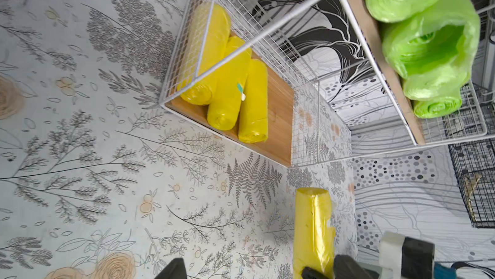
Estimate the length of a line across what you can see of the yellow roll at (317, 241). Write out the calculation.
Real size ~ 5.1 cm
Opposite edges: (294, 241), (333, 242)
Size in the image = sqrt((333 - 294)**2 + (242 - 241)**2) = 39 px
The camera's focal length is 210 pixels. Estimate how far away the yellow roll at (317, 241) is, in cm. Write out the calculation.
Depth = focal length * real size / size in the image = 210 * 5.1 / 39 = 27.5 cm
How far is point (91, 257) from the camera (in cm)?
20.1
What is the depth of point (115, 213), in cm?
22.1
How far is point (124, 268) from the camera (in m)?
0.220
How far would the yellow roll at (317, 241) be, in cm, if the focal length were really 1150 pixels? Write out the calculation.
Depth = focal length * real size / size in the image = 1150 * 5.1 / 39 = 150.4 cm
